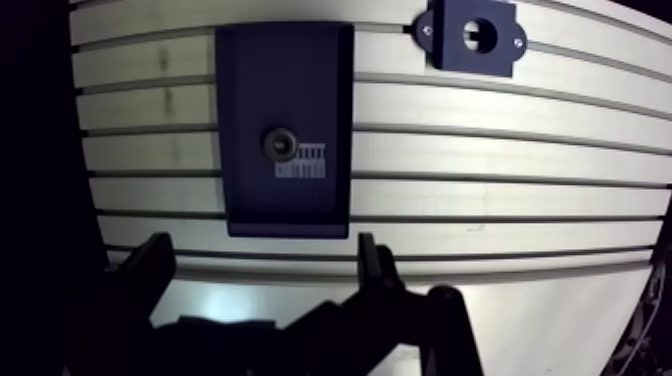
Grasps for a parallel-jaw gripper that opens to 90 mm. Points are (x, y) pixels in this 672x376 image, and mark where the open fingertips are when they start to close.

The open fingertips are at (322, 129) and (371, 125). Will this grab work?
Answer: Yes

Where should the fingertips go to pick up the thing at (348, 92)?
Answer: [[331, 132], [362, 133]]

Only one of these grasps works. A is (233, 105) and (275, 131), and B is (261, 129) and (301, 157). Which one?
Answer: B

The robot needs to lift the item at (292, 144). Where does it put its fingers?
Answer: [[256, 129], [307, 156]]

